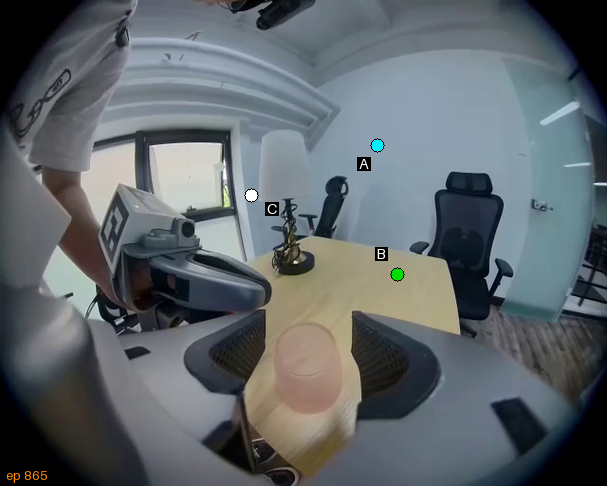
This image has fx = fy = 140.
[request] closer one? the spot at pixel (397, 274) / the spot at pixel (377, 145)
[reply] the spot at pixel (397, 274)
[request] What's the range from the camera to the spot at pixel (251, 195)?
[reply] roughly 132.9 centimetres
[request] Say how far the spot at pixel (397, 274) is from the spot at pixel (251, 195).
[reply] roughly 136.6 centimetres
